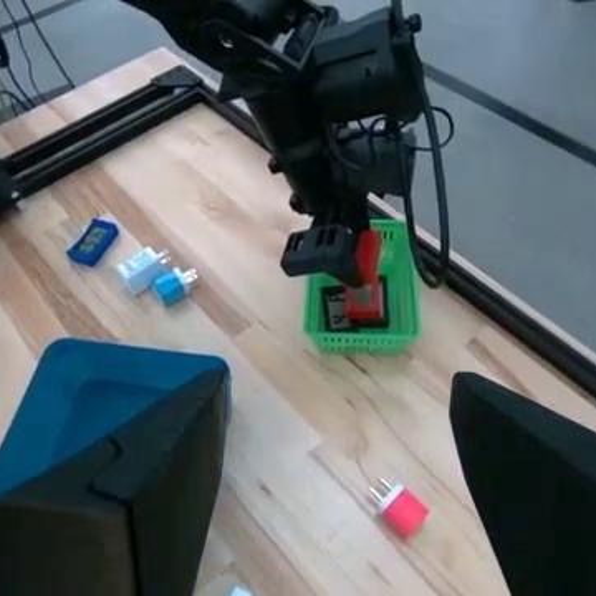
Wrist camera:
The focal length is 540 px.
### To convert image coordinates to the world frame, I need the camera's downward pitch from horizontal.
56°

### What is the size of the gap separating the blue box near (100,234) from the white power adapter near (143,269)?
61 mm

